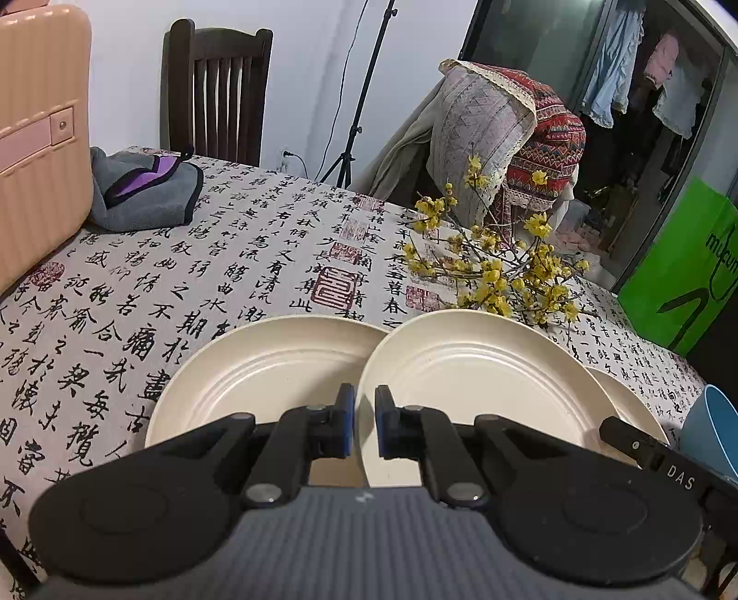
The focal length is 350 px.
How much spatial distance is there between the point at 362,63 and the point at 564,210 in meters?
1.036

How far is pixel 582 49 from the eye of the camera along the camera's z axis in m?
1.166

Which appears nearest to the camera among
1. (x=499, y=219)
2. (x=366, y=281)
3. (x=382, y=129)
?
(x=366, y=281)

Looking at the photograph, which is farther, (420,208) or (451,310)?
(420,208)

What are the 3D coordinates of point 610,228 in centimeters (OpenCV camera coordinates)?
(274.9, -89.2, 309.7)

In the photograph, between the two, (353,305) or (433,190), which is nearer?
(353,305)

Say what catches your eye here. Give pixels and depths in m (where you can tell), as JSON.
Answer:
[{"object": "pink suitcase", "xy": [38, 137]}, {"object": "grey-purple pouch", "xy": [143, 194], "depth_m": 0.314}, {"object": "calligraphy tablecloth", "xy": [138, 295], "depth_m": 0.240}]

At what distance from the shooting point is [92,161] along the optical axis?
0.267m

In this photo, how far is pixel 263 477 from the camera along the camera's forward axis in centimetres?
6.3

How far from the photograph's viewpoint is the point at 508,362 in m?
0.230

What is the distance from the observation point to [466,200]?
2.600 ft

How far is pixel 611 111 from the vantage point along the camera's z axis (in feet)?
5.855

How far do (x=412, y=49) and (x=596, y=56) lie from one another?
1039 millimetres

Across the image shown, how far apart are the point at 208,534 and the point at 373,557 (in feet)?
0.089

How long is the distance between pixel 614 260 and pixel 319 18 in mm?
3499

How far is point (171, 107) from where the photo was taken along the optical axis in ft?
1.640

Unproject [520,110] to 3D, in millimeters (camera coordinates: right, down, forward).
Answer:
(387, -492, 698)

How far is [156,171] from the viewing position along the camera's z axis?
369 mm
